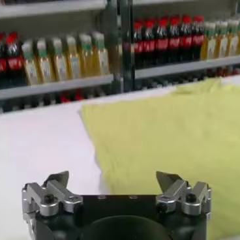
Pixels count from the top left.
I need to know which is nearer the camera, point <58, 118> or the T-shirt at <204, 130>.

the T-shirt at <204, 130>

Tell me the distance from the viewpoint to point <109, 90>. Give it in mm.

1277 mm

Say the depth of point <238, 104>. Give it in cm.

55 cm

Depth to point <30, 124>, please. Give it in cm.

49 cm

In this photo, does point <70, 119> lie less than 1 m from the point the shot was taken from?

yes

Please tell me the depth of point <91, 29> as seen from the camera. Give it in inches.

51 in

